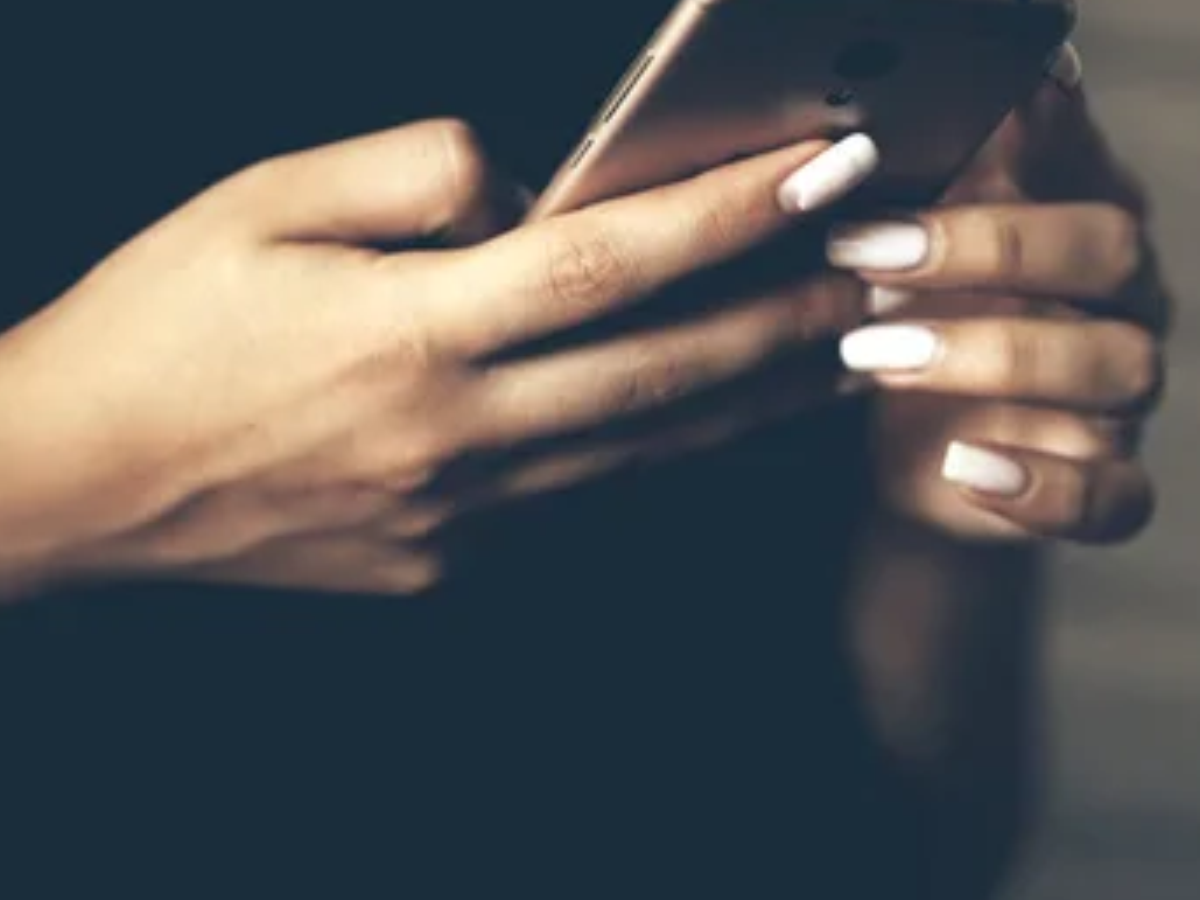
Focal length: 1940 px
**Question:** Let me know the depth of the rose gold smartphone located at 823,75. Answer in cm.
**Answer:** 36.2 cm, roughly.

